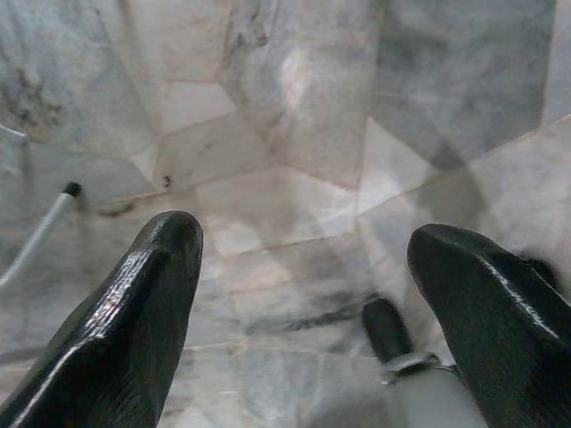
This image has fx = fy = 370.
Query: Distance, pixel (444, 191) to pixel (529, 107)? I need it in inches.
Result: The distance is about 8.1 in.
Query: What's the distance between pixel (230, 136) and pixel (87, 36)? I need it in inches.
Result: approx 15.1 in
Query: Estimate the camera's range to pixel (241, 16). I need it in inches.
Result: It's 27.8 in away.
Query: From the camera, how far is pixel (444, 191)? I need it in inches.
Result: Around 25.2 in.
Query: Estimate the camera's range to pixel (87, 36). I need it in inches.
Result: Roughly 29.6 in from the viewpoint.
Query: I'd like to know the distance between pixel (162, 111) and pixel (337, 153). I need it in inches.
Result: Just about 14.1 in.
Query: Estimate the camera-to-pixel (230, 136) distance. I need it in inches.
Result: 27.4 in.
